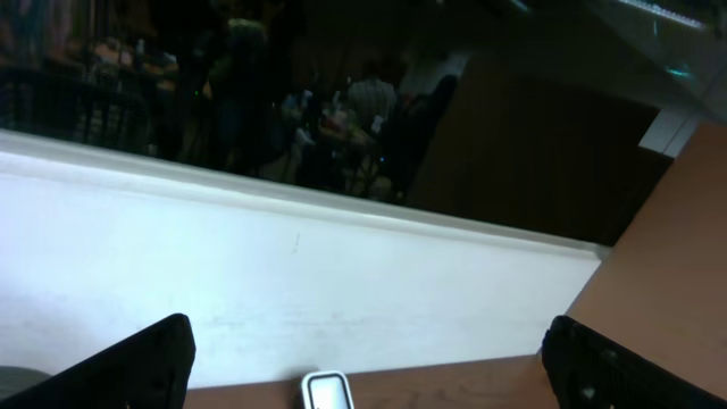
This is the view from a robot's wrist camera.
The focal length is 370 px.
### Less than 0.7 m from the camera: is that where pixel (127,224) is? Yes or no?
yes

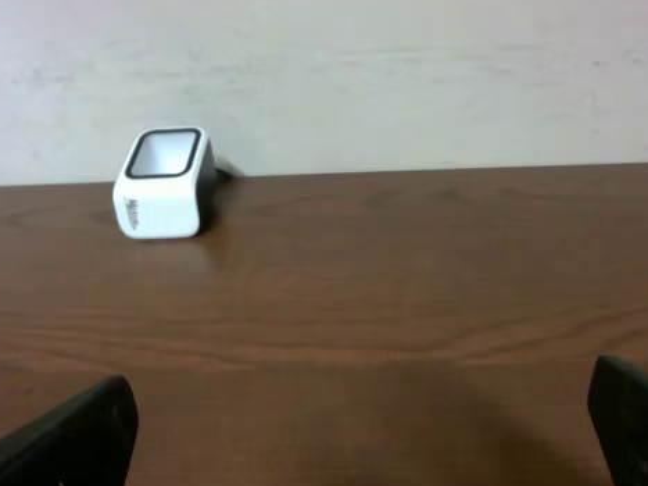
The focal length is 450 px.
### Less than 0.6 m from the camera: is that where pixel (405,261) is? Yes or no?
yes

